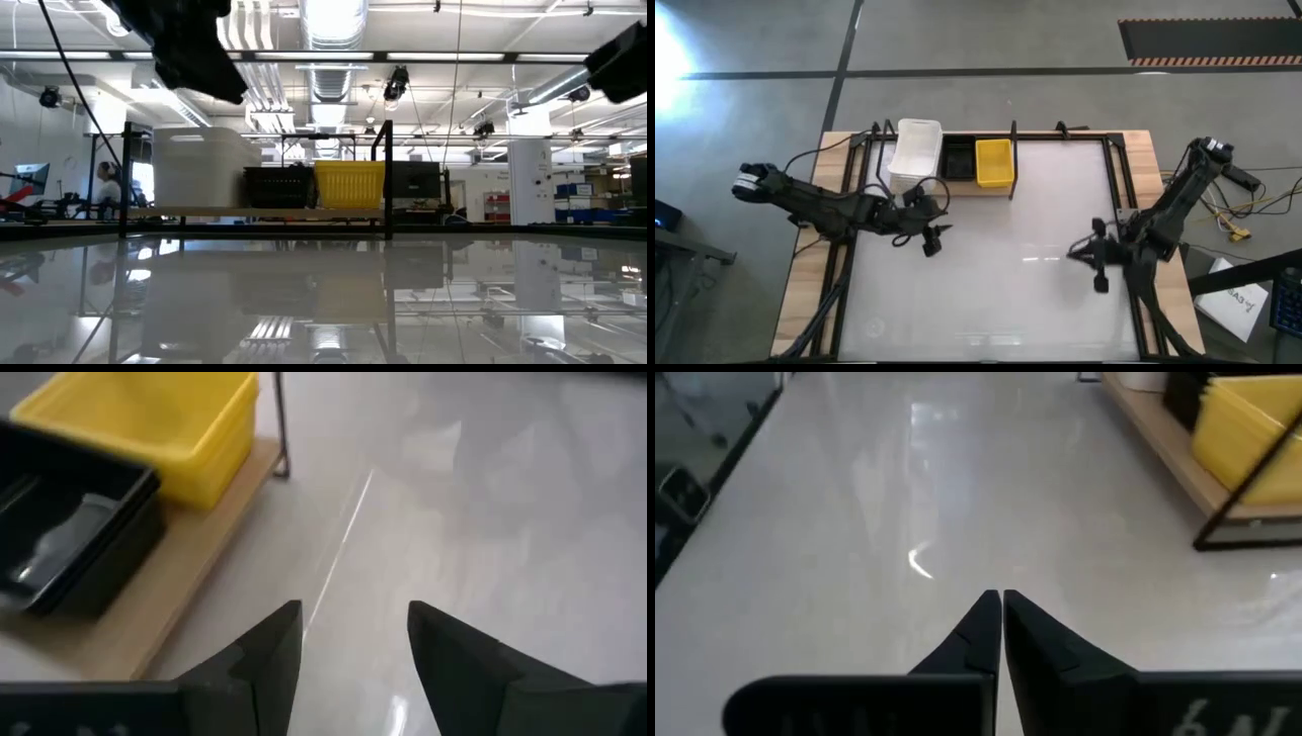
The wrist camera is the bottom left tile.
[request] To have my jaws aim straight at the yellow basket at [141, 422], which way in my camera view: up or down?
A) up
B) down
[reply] A
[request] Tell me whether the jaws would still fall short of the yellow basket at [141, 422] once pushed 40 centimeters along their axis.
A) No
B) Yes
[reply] A
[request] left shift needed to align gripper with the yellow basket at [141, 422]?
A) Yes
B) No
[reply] A
